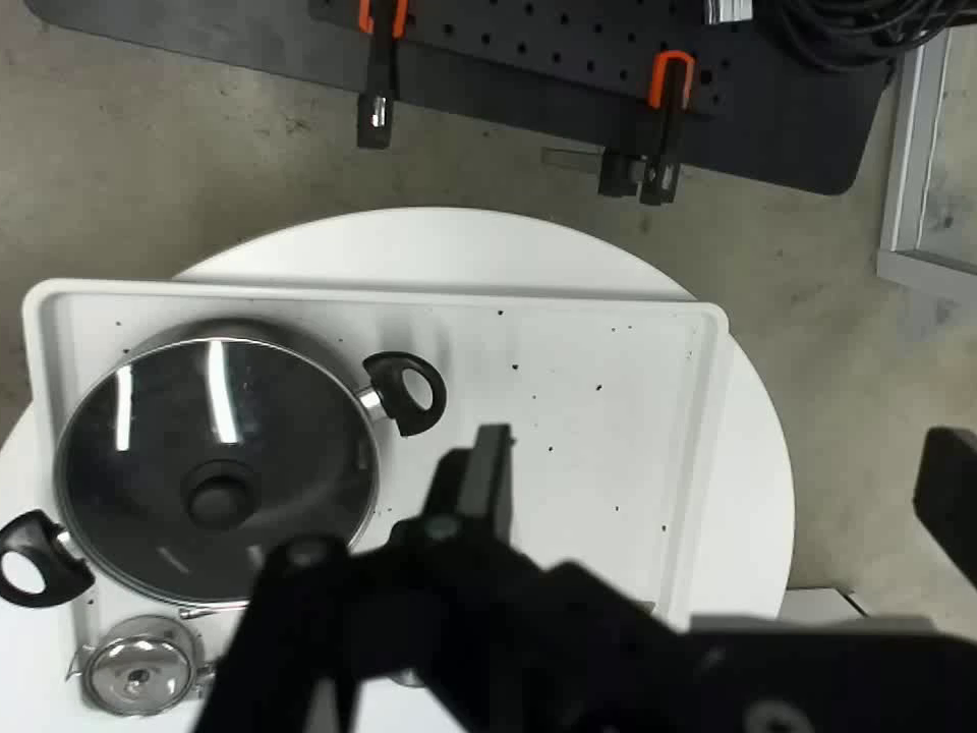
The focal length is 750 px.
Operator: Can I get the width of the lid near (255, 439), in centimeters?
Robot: 24.8
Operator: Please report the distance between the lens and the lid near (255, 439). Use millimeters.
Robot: 645
